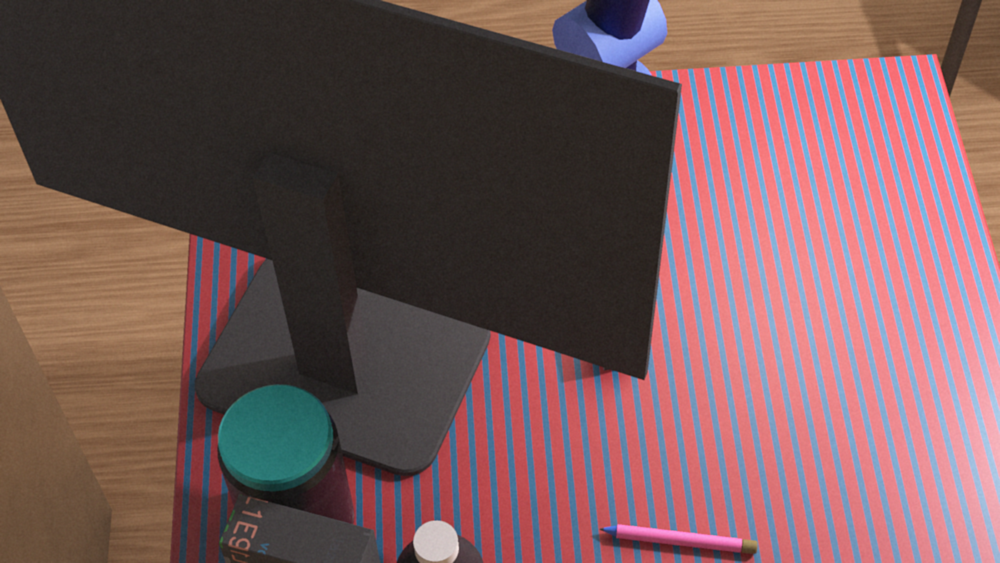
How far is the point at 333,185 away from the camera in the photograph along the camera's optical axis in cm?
110.7

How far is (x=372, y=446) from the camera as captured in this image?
1.289m

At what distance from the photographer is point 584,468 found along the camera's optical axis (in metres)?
1.286

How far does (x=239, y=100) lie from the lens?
1.084 meters

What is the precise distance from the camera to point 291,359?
1.338 metres

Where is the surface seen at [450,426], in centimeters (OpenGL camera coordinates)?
(-4.2, -12.1, -130.7)

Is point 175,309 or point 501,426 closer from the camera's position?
point 501,426

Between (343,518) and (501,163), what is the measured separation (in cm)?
34.4

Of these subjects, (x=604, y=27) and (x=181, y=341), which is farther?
(x=181, y=341)

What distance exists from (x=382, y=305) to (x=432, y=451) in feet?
0.498

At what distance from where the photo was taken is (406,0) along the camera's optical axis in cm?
281.5

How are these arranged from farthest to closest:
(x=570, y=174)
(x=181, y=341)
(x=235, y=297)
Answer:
1. (x=181, y=341)
2. (x=235, y=297)
3. (x=570, y=174)

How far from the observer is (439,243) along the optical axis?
3.720 ft

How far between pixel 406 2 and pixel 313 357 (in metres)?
1.619

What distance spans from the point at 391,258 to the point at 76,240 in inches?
58.23

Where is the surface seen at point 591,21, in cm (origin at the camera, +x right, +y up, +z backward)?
(8.1, 22.9, -137.6)

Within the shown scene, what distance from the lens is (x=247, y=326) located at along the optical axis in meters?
1.358

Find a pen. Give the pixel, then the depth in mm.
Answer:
(682, 539), 1238 mm
